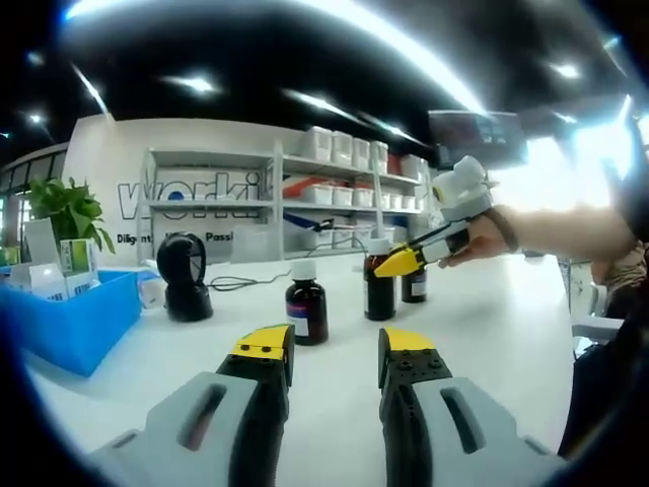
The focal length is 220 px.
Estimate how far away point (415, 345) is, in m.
0.09
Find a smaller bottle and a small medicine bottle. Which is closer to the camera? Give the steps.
Smaller bottle: pixel (413, 283), depth ~ 34.2 cm
Small medicine bottle: pixel (305, 296), depth ~ 22.8 cm
Compare the depths: 22.8 < 34.2
Answer: small medicine bottle
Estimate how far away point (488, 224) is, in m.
0.22
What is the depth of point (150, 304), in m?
0.27
